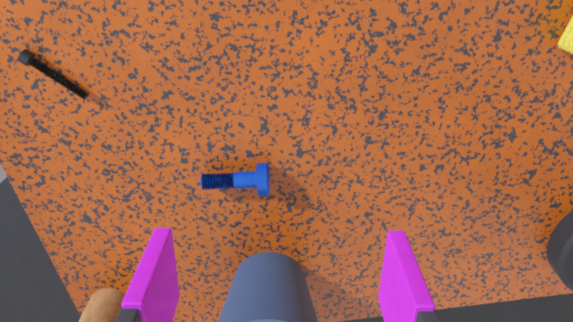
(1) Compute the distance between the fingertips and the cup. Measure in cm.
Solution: It measures 18.7 centimetres.
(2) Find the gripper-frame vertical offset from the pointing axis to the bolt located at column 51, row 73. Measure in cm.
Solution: You need 0.9 centimetres up.
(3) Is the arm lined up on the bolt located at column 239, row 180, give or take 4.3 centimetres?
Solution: no
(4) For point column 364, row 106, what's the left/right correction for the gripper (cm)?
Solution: 5.6 centimetres right or so.
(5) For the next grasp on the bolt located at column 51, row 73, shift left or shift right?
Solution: The bolt located at column 51, row 73? left.
